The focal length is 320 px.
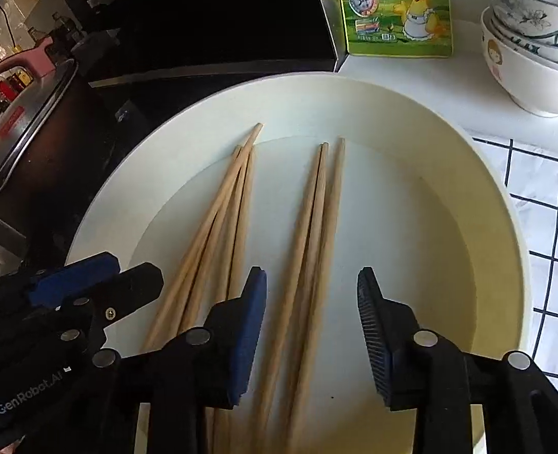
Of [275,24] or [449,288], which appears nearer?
[449,288]

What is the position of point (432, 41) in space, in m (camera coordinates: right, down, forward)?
(0.161, -0.199, 0.267)

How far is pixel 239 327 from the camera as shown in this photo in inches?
3.42

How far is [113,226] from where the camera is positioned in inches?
9.39

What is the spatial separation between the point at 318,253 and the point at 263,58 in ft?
0.936

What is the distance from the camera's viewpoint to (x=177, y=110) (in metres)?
0.402

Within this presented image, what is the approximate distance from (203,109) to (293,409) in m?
0.219

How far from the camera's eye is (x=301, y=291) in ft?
0.625

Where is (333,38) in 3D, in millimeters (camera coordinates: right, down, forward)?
(56, -204, 296)

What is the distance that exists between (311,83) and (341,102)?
0.025 meters

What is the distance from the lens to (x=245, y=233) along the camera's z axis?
0.224 metres

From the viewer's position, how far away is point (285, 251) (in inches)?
8.19

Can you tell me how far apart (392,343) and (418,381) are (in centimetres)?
1.3

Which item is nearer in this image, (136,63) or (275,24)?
(275,24)

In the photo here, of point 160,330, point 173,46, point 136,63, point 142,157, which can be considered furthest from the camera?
point 136,63

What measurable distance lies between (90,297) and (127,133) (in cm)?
25.7

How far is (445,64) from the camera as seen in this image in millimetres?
275

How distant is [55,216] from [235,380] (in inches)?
10.86

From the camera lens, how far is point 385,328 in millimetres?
82

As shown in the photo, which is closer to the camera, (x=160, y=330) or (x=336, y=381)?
(x=336, y=381)

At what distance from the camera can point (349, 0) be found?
0.912ft

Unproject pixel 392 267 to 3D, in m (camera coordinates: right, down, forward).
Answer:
(0.066, 0.025, 0.177)

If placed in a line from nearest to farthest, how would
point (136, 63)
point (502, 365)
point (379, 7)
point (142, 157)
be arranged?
point (502, 365)
point (142, 157)
point (379, 7)
point (136, 63)
